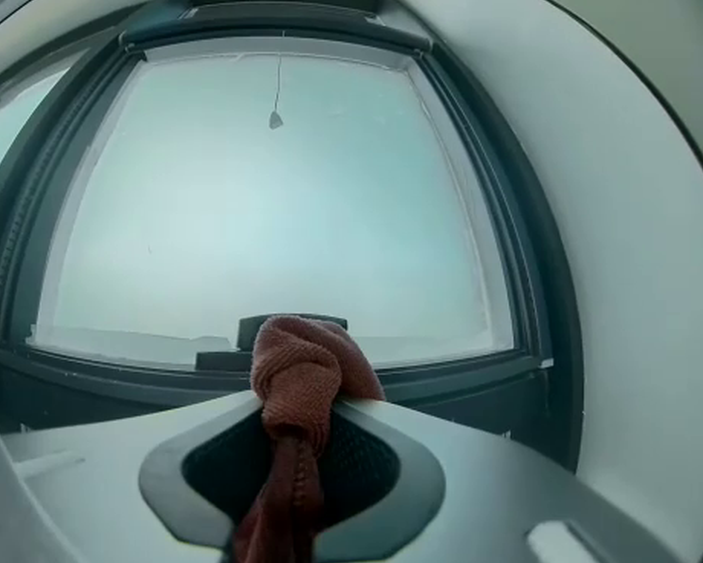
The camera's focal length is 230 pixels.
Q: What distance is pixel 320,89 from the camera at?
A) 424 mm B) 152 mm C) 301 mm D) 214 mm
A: A
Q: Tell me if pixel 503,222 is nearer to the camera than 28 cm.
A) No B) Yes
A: A
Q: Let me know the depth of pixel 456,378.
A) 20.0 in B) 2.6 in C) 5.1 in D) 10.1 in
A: D
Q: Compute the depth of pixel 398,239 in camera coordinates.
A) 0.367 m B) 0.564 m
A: A
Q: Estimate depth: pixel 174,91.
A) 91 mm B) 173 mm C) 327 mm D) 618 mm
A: C
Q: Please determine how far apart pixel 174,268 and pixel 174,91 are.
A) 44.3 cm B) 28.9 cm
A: A
